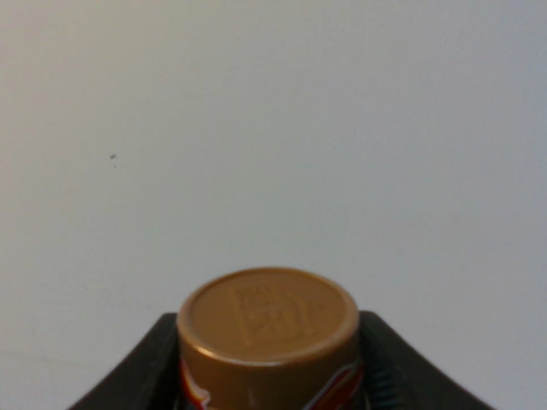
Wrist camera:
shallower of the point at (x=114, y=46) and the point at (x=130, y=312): point at (x=114, y=46)
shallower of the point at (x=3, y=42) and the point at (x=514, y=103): point at (x=514, y=103)
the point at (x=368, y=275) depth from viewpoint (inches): 15.7
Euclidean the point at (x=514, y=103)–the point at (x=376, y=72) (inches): 3.4
